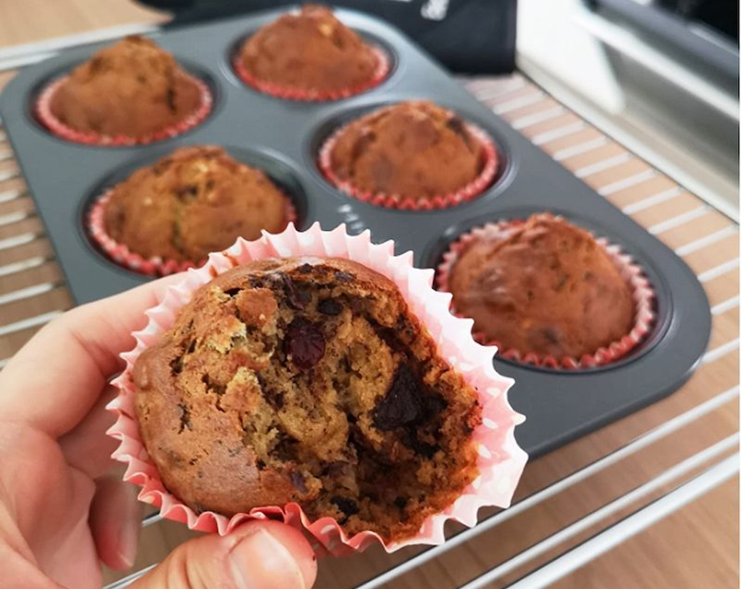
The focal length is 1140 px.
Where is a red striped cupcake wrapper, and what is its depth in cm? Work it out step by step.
Position in the image: (564, 362)
Endpoints: (437, 270), (650, 326)
Span in pixels = √((650 − 437)² + (326 − 270)²) = 220 px
True span ≈ 5.9 cm
Depth = focal length × true span / span in pixels = 1140 × 5.9 / 220 = 30.6 cm
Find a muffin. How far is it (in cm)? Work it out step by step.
Position in the image: (308, 399)
Endpoints: (139, 358), (518, 456)
Span in pixels = √((518 − 139)² + (456 − 358)²) = 391 px
True span ≈ 7.3 cm
Depth = focal length × true span / span in pixels = 1140 × 7.3 / 391 = 21.3 cm
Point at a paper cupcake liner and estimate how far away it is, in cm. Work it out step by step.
Position in the image: (442, 333)
Endpoints: (125, 368), (522, 418)
Span in pixels = √((522 − 125)² + (418 − 368)²) = 400 px
True span ≈ 7.9 cm
Depth = focal length × true span / span in pixels = 1140 × 7.9 / 400 = 22.5 cm
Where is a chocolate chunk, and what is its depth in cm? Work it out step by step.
Position in the image: (401, 402)
Endpoints: (386, 430), (415, 375)
Span in pixels = √((415 − 386)² + (430 − 375)²) = 62 px
True span ≈ 1.2 cm
Depth = focal length × true span / span in pixels = 1140 × 1.2 / 62 = 22.1 cm
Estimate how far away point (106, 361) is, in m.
0.257
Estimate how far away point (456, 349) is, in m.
0.227
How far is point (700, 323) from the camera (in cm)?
30.0
